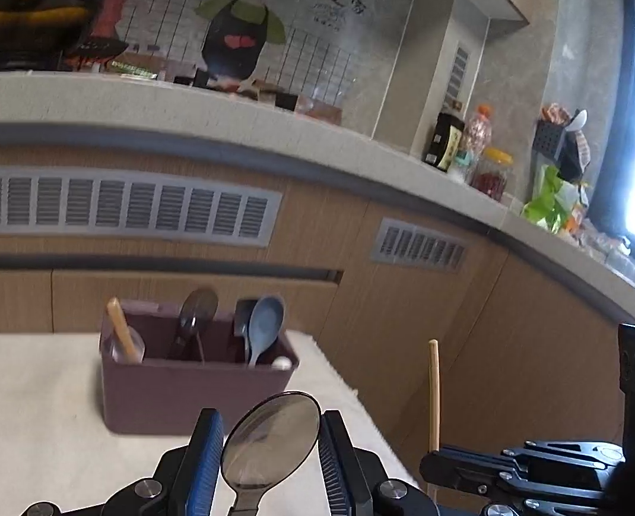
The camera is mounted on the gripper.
Measured from the camera, point (22, 332) is 0.355 meters away.
Measured from the camera, point (99, 115) is 0.308 meters away.
Measured from the camera, point (54, 196) is 0.329 meters away.
Measured from the camera, point (261, 47) is 0.900 meters away.
Measured from the camera, point (277, 241) is 0.516 meters away.
Measured from the camera, point (327, 368) is 0.516 meters away.
